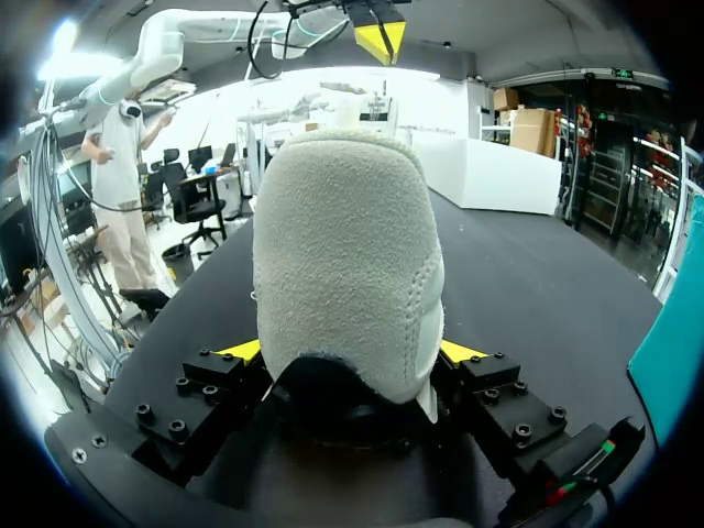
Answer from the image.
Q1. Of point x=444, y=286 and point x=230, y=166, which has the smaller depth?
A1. Point x=444, y=286.

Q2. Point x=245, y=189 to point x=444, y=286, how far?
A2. Around 221.5 cm.

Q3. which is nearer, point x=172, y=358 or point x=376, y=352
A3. Point x=376, y=352.

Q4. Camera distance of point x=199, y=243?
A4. Around 210.5 cm.

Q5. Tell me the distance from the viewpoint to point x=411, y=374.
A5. Around 6.6 cm.

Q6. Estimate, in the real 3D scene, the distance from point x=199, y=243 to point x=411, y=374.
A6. Around 264.4 cm.

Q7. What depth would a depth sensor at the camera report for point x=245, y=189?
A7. Around 198.6 cm.

